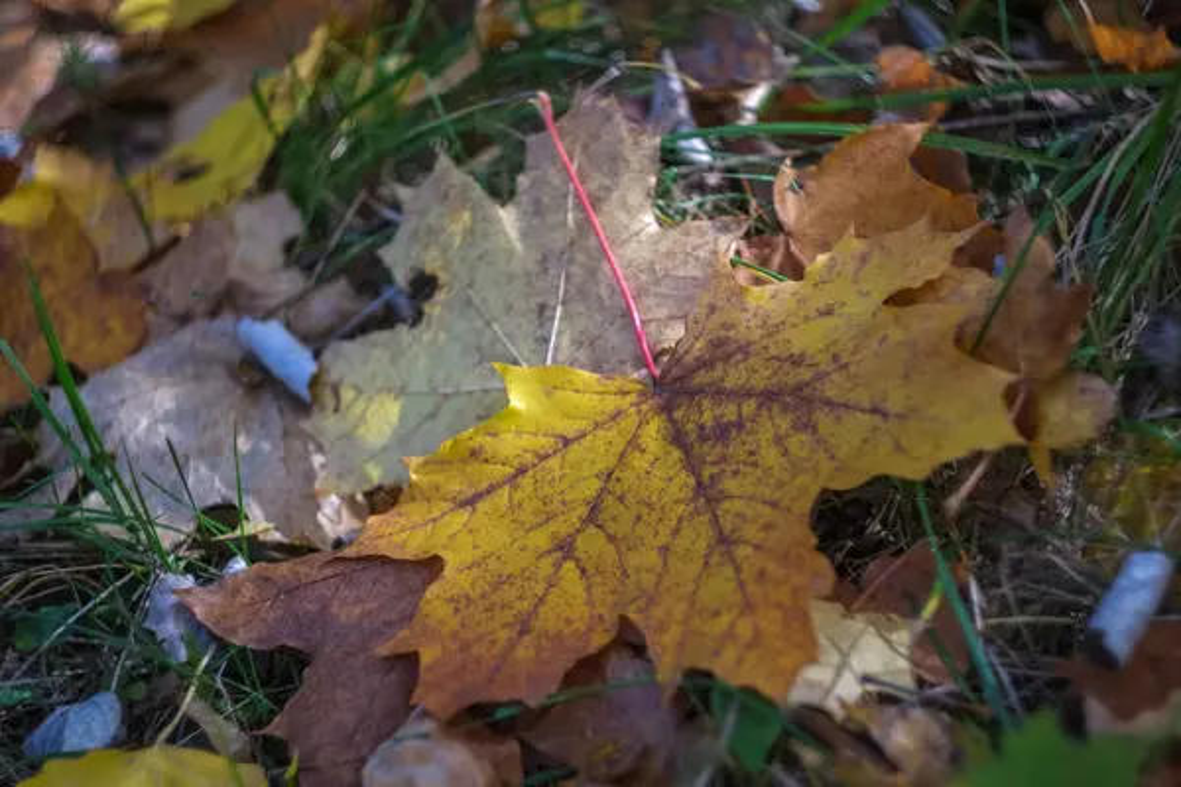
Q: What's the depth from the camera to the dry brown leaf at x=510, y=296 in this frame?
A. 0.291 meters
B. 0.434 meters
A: A
